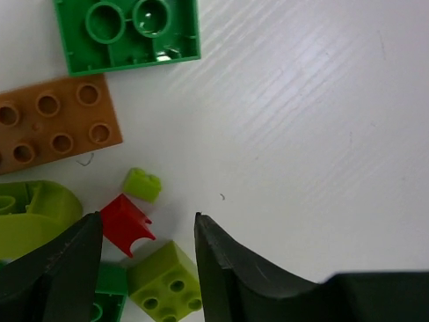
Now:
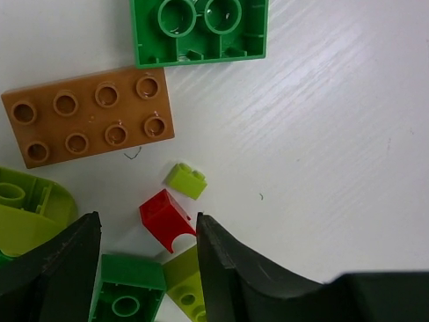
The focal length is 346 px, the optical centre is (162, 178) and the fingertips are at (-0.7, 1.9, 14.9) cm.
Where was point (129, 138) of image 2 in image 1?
[75, 146]
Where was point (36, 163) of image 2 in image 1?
out of view
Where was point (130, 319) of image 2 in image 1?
out of view
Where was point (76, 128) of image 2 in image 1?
[21, 138]
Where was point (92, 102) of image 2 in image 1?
[34, 112]
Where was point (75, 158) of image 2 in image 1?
[23, 168]
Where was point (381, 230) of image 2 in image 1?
[352, 224]
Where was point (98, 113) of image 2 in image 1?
[40, 122]
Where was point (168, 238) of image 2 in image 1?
[127, 243]
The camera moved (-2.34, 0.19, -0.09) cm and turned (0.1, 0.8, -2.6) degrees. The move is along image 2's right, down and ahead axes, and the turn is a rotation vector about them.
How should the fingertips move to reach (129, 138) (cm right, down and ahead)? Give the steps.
In image 1: (75, 146)
Lens distortion: small
Corrected for the turn = (75, 146) rotated by (-0.1, -0.8, 2.6) degrees = (71, 142)
Parallax in x = 71 − 129 = -58 px
Pixels from centre = 71 − 162 = -91 px
Depth = (focal length × move right − pixels from centre × move ahead) / parallax = (346 × (-2.34) − (-91) × (-0.09)) / (-58) = (-809.64 − 8.19) / (-58) = -817.83 / (-58) = 14.1 cm
Right of the camera = (x − centre x) × depth / focal length = (129 − 162) × 14.1 / 346 = -1.3 cm
Down from the camera = (y − centre y) × depth / focal length = (138 − 178) × 14.1 / 346 = -1.6 cm
From the fingertips = (right, down, depth) − fingertips = (-1.3, -1.6, 14.1) − (-0.7, 1.9, 14.9) = (-0.6, -3.5, -0.8) cm
Would closing now pinch that exact spot? no
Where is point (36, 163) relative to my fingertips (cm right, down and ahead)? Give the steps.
In image 1: out of view, so can't triangulate
Depth by eye ≈ 14.1 cm
Right of the camera = (x − centre x) × depth / focal length = (36 − 162) × 14.1 / 346 = -5.1 cm
Down from the camera = (y − centre y) × depth / focal length = (163 − 178) × 14.1 / 346 = -0.6 cm
From the fingertips = (right, down, depth) − fingertips = (-5.1, -0.6, 14.1) − (-0.7, 1.9, 14.9) = (-4.4, -2.5, -0.8) cm
Would closing now pinch that exact spot? no
